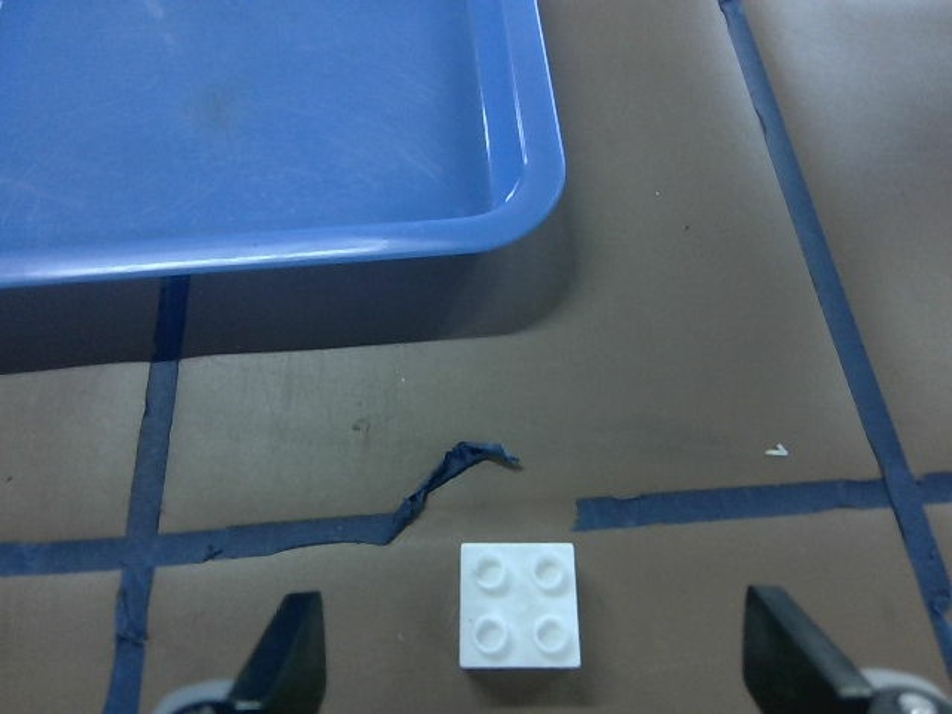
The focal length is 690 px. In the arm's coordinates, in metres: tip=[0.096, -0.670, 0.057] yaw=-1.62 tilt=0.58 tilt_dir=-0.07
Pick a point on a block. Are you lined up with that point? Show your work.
Block: pixel (516, 586)
Spot straight below the gripper: (525, 623)
Gap right in the image ≈ -0.001 m
Gap up in the image ≈ 0.010 m
Image right, in the arm's axes = (cos(yaw), sin(yaw)) = (cos(-1.62), sin(-1.62)) = (-0.049, -0.999)
Image up, in the arm's axes = (-sin(yaw), cos(yaw)) = (0.999, -0.049)
Move = gap right × image right + gap up × image up = -0.001 × (-0.049, -0.999) + 0.010 × (0.999, -0.049) = (0.010, 0.001) m
New position = tip + move = (0.096, -0.670) + (0.010, 0.001) = (0.106, -0.669) m
Distance to move = √(0.010² + 0.001²) = 0.010 m
Lined up (within 0.02 m)? 0.010 < 0.02, so yes
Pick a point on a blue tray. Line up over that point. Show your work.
Blue tray: pixel (183, 134)
Spot straight below the gripper: (525, 623)
Gap right in the image ≈ -0.131 m
Gap up in the image ≈ 0.193 m
Image right, in the arm's axes = (cos(yaw), sin(yaw)) = (cos(-1.62), sin(-1.62)) = (-0.049, -0.999)
Image up, in the arm's axes = (-sin(yaw), cos(yaw)) = (0.999, -0.049)
Move = gap right × image right + gap up × image up = -0.131 × (-0.049, -0.999) + 0.193 × (0.999, -0.049) = (0.199, 0.121) m
New position = tip + move = (0.096, -0.670) + (0.199, 0.121) = (0.295, -0.549) m
Distance to move = √(0.199² + 0.121²) = 0.233 m
Already lined up (within 0.02 m)? 0.233 ≥ 0.02, so no
